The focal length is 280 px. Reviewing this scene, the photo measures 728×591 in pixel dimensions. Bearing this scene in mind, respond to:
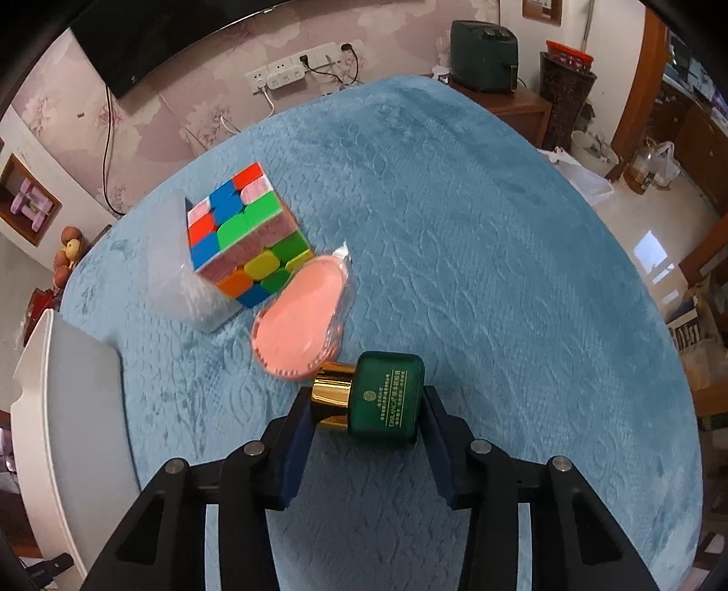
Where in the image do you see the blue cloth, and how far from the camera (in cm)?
[478, 237], 15.8 cm

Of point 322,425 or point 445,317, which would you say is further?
point 445,317

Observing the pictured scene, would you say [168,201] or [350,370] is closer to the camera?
[350,370]

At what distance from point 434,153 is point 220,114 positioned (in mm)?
999

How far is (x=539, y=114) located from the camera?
0.719 m

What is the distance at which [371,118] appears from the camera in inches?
8.73

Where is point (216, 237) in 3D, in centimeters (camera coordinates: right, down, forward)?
(-7.7, -4.3, 12.3)

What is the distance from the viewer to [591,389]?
0.378ft

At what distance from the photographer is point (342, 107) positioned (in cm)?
24.0

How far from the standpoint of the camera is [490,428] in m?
0.122

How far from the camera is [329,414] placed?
0.330 feet

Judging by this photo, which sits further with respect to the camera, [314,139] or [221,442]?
[314,139]

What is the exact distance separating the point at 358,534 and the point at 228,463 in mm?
91

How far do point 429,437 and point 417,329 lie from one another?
2.61 inches

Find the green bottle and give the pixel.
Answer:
[386, 400]

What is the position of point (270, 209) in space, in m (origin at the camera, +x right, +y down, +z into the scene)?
(-0.047, -0.054, 0.121)

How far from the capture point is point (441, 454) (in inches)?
2.95

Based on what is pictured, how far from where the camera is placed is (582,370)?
0.394 ft

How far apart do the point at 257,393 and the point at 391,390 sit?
0.089m
